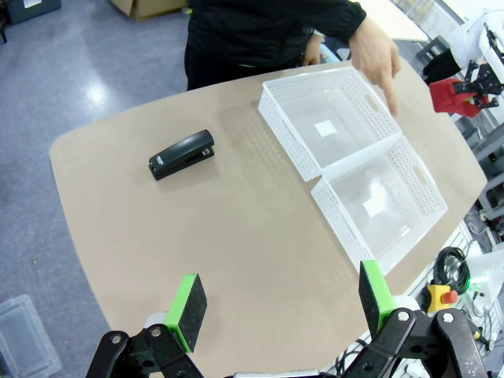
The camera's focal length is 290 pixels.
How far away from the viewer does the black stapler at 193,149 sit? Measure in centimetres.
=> 46.7 cm
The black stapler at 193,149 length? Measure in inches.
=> 4.6 in
